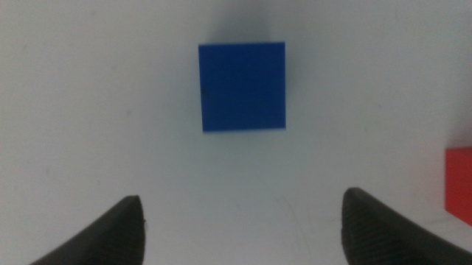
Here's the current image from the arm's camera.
For the gripper to line up with the blue cube at pixel 241,67, what vertical move in the gripper's frame is needed?
[A] up by 3.8 cm
[B] down by 3.8 cm
Answer: [A] up by 3.8 cm
Relative to the TCP, is the red cube at pixel 458,154 off to the right?
[A] No
[B] Yes
Answer: [B] Yes
Going 30 cm along the direction the fingers point: short of the red cube at pixel 458,154 still?
[A] No
[B] Yes
Answer: [A] No
What is the forward (approach-axis) distance from the jaw tips to the blue cube at pixel 241,67?
[A] 5.4 cm
[B] 9.2 cm
Answer: [B] 9.2 cm
